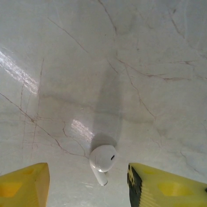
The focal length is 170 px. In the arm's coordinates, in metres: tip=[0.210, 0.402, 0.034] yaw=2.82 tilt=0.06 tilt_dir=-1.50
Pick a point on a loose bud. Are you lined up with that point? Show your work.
Loose bud: pixel (102, 160)
Where the gripper would land: (88, 149)
Gap right in the image: about 0.009 m
Gap up in the image: about -0.006 m
Image right, in the arm's axes = (cos(yaw), sin(yaw)) = (cos(2.82), sin(2.82)) = (-0.949, 0.316)
Image up, in the arm's axes = (-sin(yaw), cos(yaw)) = (-0.316, -0.949)
Move = gap right * image right + gap up * image up = 0.009 * (-0.949, 0.316) + (-0.006) * (-0.316, -0.949) = (-0.007, 0.009) m
New position = tip + move = (0.210, 0.402) + (-0.007, 0.009) = (0.203, 0.411) m
Distance to move = sqrt((-0.007)^2 + 0.009^2) = 0.011 m
Lined up (within 0.02 m)? 0.011 < 0.02, so yes
